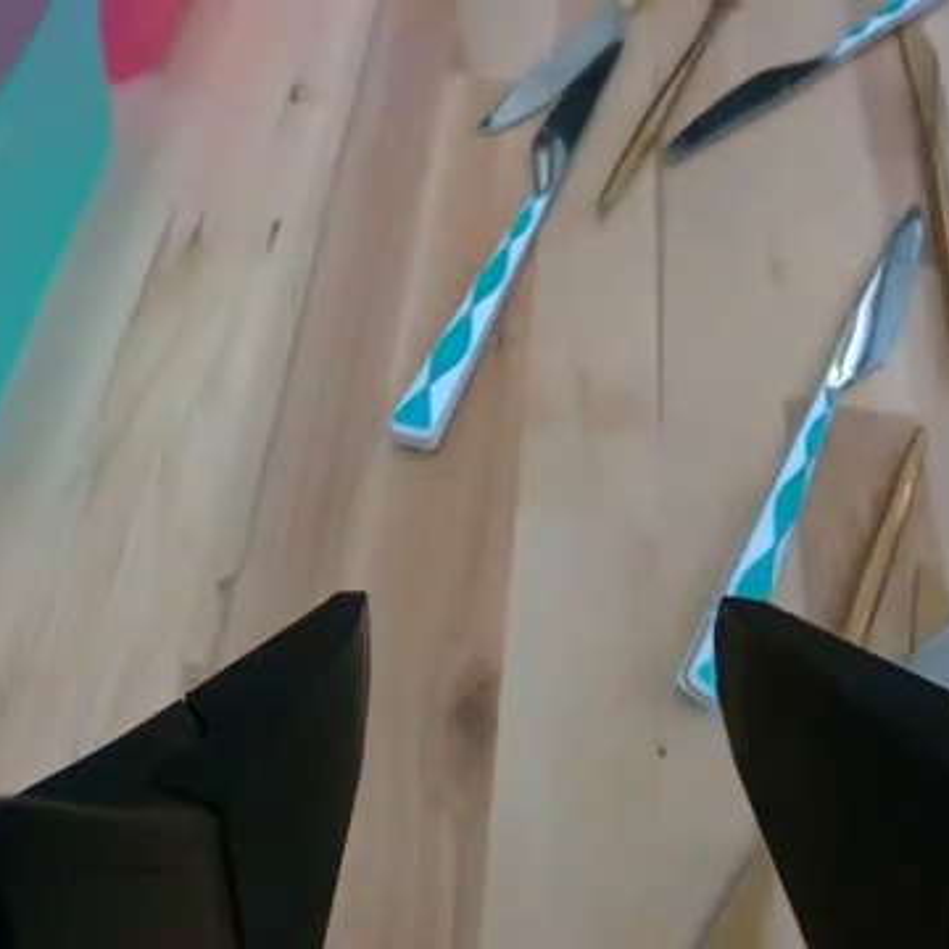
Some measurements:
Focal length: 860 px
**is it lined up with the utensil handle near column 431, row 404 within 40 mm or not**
Yes.

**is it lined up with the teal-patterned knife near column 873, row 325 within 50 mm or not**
No.

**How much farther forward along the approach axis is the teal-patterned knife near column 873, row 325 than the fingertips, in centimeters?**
About 20.6 cm, forward only.

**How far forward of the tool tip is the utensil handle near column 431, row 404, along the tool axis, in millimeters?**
Still 152 mm.

